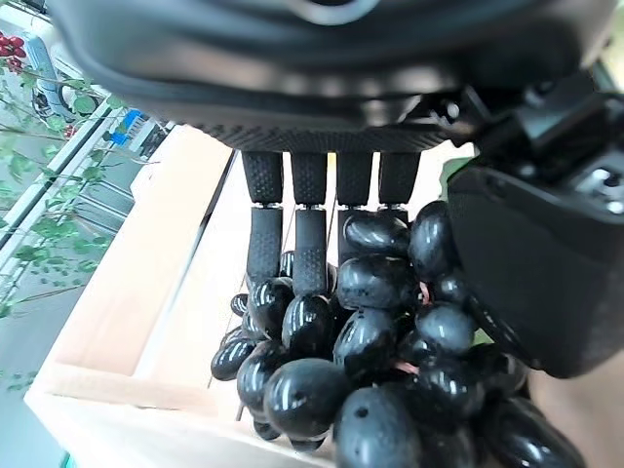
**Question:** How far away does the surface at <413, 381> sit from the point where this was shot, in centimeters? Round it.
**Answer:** 9

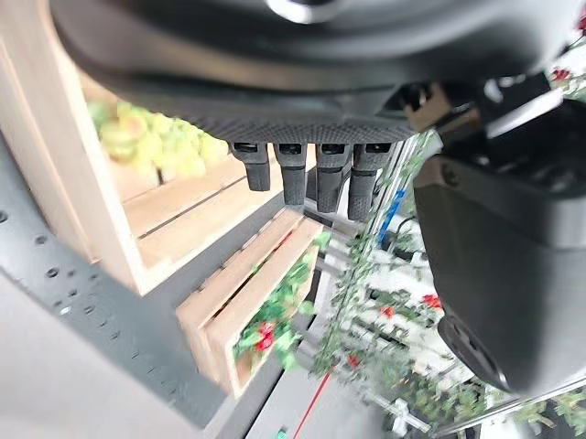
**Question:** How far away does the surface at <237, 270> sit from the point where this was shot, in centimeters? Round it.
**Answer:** 64

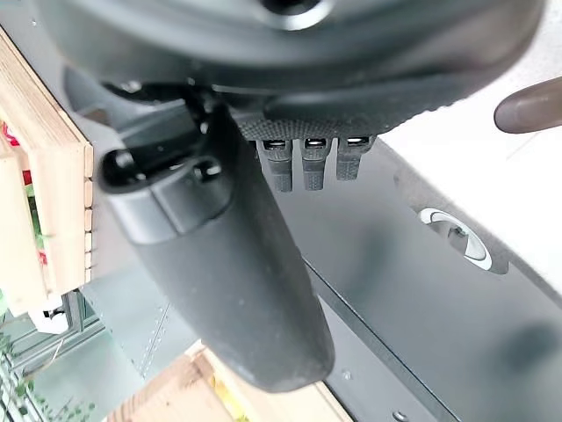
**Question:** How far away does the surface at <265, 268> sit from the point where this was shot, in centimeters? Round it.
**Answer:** 7

